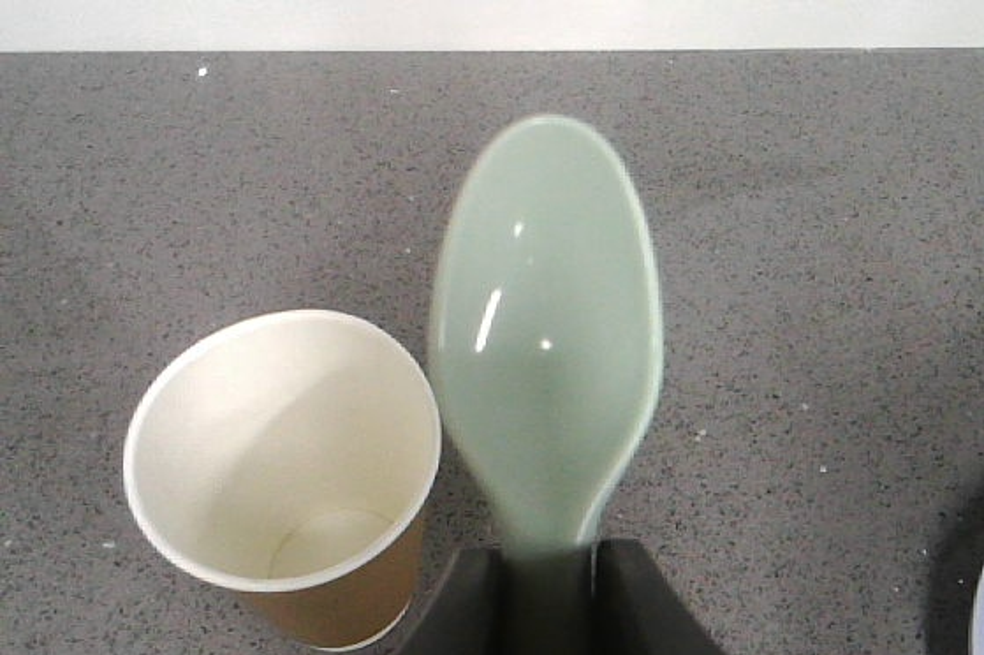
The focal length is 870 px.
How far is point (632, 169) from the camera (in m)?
0.478
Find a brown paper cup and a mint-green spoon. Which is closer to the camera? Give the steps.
Brown paper cup: at (282, 458), depth: about 29.9 cm
Mint-green spoon: at (544, 333), depth: about 12.2 cm
Depths: 12.2 < 29.9
Closer: mint-green spoon
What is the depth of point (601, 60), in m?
0.520
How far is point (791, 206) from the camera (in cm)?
46.9
